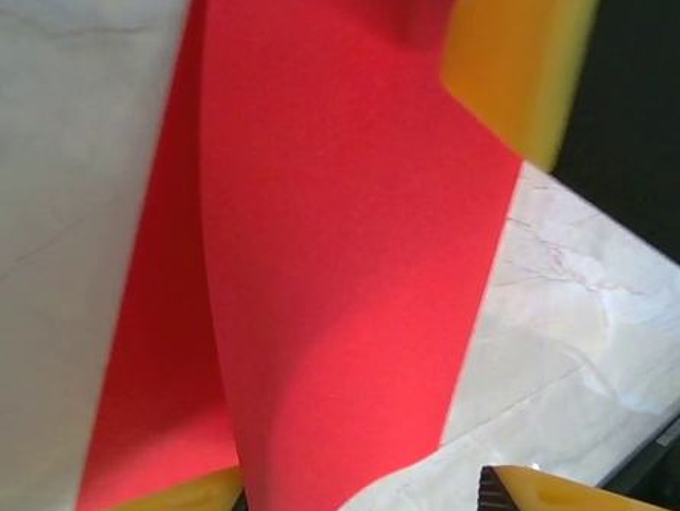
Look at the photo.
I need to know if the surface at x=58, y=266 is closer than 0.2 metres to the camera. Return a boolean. True
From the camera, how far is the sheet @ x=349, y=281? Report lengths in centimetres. 12.1 centimetres
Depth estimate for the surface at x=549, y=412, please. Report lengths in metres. 0.222 metres
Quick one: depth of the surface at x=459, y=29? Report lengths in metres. 0.101 metres
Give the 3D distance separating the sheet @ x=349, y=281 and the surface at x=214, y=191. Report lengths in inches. 1.5 inches
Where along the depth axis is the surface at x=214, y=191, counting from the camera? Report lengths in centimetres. 9.4 centimetres
